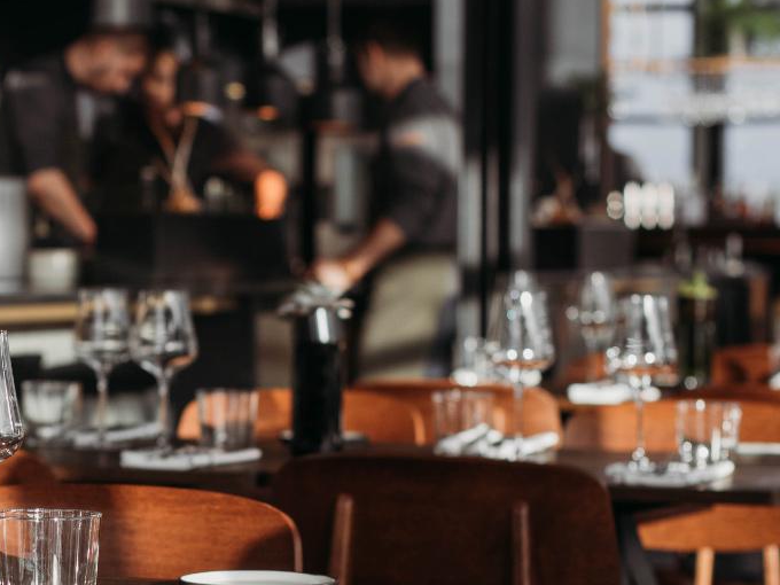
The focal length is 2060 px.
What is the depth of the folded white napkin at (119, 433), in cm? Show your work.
Opposite edges: (70, 441), (158, 431)
True span ≈ 16.6 cm
Apparent span = sqrt((158 - 70)^2 + (441 - 431)^2) = 89 px
Depth = focal length * true span / apparent span = 2060 * 16.6 / 89 = 384.2 cm
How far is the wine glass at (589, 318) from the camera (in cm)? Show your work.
Opposite edges: (590, 272), (589, 379)
True span ≈ 24.7 cm
Apparent span = sqrt((590 - 589)^2 + (379 - 272)^2) = 107 px
Depth = focal length * true span / apparent span = 2060 * 24.7 / 107 = 475.5 cm
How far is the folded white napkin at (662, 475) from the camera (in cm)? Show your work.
Opposite edges: (605, 476), (734, 472)
True span ≈ 20.1 cm
Apparent span = sqrt((734 - 605)^2 + (476 - 472)^2) = 129 px
Depth = focal length * true span / apparent span = 2060 * 20.1 / 129 = 321.0 cm
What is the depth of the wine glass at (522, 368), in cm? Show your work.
Opposite edges: (501, 298), (526, 456)
True span ≈ 28.9 cm
Apparent span = sqrt((526 - 501)^2 + (456 - 298)^2) = 160 px
Depth = focal length * true span / apparent span = 2060 * 28.9 / 160 = 372.1 cm
